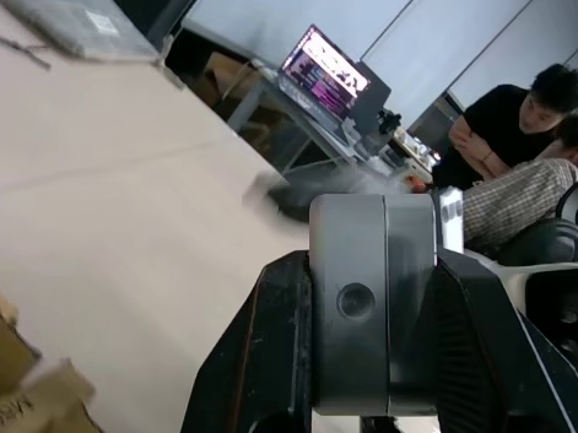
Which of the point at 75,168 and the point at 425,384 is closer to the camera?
the point at 425,384

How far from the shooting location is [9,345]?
0.178 m

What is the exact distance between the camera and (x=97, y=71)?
0.540 metres

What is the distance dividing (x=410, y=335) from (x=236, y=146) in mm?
597

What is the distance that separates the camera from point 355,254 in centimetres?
9.0

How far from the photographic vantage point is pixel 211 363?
6.8 cm

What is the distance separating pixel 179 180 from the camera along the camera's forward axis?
46.9 cm

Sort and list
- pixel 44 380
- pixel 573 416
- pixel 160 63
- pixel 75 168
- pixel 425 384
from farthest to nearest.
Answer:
pixel 160 63
pixel 75 168
pixel 44 380
pixel 425 384
pixel 573 416

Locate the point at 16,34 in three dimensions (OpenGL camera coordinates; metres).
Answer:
(-0.254, 0.170, -0.470)

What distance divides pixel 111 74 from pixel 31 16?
0.093m

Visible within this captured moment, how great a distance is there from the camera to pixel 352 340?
0.087 meters

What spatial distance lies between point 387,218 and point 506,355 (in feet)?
0.117

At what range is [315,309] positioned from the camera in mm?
89

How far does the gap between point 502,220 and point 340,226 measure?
0.894 meters

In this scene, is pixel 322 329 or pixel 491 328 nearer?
pixel 491 328

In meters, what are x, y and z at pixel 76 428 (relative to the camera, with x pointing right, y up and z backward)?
(-0.074, -0.074, -0.171)

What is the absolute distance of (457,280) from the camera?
78mm

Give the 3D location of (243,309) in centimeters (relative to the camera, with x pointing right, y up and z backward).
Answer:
(-0.7, -1.5, -7.7)

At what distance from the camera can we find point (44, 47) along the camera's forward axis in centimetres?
49.2

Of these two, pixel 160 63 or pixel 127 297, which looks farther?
pixel 160 63

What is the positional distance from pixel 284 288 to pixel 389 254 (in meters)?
0.022

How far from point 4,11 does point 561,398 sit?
57.6cm

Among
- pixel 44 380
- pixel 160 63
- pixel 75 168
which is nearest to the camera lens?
pixel 44 380
